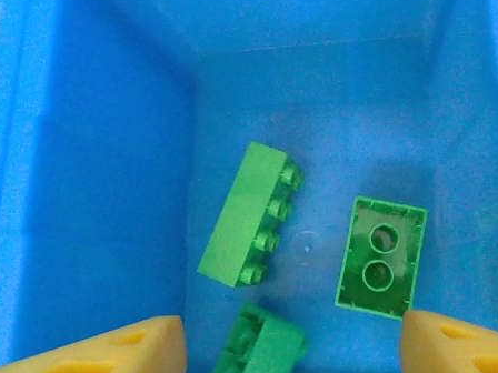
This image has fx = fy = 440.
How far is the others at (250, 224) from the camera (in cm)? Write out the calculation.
Real span ~ 6.3 cm
Endpoints: (226, 284), (281, 150)
Apparent span = sqrt((281 - 226)**2 + (284 - 150)**2) = 145 px
Depth = focal length * real span / apparent span = 440 * 6.3 / 145 = 19.1 cm
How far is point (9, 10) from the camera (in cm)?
14.2
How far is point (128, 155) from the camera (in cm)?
18.4
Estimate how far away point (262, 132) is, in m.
0.234
